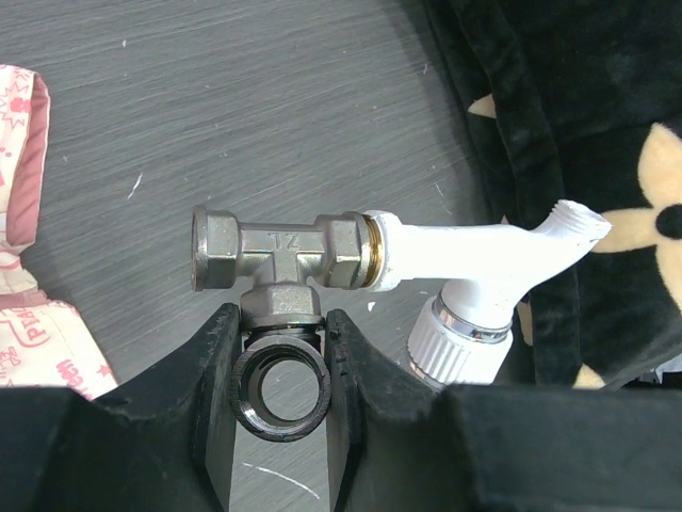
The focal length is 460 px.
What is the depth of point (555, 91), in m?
0.418
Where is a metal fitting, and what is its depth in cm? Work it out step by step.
Position in the image: (279, 255)
Endpoints: (278, 441), (287, 224)
Apparent size = √((287 − 278)² + (441 − 224)²) = 217 px
Real size ≈ 6.1 cm
Depth = focal length × real size / apparent size = 460 × 6.1 / 217 = 12.9 cm
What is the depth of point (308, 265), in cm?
13.8
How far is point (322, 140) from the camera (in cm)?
44.7
